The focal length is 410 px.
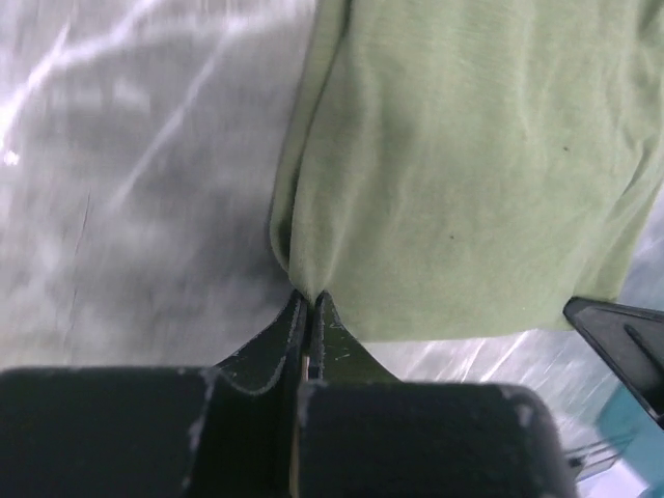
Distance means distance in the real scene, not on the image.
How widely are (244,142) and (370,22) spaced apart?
54 mm

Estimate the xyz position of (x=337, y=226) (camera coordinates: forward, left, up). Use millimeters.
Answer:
(148, -3, 9)

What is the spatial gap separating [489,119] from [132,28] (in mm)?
128

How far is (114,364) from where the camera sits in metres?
0.136

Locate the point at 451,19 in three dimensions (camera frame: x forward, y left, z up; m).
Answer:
(0.136, -0.041, 0.079)

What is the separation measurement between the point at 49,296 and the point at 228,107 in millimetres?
75

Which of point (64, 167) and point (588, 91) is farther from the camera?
point (588, 91)

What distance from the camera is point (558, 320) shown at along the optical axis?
0.268 m

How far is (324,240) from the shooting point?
0.485 ft

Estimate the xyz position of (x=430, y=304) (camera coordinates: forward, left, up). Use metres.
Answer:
(0.194, -0.048, -0.025)

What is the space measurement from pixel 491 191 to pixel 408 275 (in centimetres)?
5.3

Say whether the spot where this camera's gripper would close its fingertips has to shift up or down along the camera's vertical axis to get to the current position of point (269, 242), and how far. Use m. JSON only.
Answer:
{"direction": "up", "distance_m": 0.021}

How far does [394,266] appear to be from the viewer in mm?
172

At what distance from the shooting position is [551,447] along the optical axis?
3.1cm

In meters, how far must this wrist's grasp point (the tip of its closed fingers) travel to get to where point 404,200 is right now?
0.052

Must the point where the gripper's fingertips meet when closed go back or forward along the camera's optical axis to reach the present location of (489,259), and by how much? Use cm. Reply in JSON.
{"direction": "forward", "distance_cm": 5.4}

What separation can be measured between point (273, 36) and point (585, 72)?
15.0 cm

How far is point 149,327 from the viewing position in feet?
0.448

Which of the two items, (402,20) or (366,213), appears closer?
(402,20)

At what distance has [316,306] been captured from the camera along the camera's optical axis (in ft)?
0.416

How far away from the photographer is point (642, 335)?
246mm

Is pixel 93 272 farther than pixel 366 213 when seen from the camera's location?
No

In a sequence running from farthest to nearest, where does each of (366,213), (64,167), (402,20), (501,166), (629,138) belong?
(629,138)
(501,166)
(366,213)
(402,20)
(64,167)

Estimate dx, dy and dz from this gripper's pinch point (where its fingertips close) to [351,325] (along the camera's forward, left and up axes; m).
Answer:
(0.028, -0.015, -0.014)

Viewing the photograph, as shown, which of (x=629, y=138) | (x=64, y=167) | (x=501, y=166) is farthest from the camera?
(x=629, y=138)

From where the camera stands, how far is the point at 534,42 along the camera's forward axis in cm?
16.0

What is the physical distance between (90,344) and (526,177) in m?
0.188
